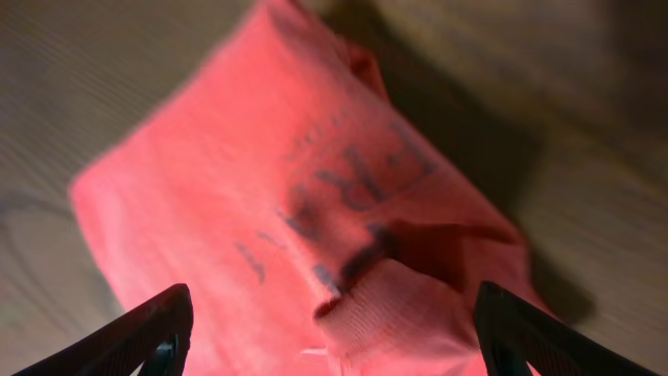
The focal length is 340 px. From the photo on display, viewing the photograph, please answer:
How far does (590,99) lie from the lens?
6.08 inches

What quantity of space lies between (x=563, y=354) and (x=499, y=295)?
0.075 feet

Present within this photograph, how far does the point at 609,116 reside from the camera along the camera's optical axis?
0.502ft

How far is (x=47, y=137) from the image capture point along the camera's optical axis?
23.9 cm

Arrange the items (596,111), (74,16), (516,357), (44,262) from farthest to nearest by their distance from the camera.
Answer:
(44,262), (74,16), (596,111), (516,357)

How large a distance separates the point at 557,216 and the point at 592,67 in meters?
0.070

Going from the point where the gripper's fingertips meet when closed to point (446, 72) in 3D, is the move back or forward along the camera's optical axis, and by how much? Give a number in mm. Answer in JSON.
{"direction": "forward", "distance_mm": 74}

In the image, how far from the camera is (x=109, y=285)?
0.772 ft

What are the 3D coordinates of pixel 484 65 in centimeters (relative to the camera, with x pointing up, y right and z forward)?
(5.9, 7.5, 16.4)

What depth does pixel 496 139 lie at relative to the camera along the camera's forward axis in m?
0.166

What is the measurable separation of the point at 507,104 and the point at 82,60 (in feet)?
0.866

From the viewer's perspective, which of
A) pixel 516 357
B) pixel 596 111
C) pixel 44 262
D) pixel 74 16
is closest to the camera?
pixel 516 357

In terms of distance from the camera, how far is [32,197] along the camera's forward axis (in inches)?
9.74

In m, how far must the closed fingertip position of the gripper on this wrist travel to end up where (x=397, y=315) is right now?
0.021

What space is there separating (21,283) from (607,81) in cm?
39.7

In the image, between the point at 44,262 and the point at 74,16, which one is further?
the point at 44,262

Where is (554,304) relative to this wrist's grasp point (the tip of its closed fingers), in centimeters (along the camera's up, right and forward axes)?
(-2.3, 11.1, 7.1)

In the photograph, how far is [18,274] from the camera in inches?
10.14

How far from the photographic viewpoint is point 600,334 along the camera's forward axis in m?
0.162

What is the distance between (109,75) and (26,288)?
0.178 meters

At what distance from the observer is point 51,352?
0.255 m

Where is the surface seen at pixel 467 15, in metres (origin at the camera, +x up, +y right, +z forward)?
(0.084, 0.067, 0.164)

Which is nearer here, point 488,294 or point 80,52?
point 488,294

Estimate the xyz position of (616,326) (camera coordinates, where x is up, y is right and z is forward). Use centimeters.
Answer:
(-6.7, 13.6, 16.0)

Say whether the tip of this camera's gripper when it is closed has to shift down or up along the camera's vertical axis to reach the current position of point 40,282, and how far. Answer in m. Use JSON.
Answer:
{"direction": "down", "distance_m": 0.037}

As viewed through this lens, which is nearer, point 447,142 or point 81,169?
point 447,142

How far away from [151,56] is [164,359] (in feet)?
0.631
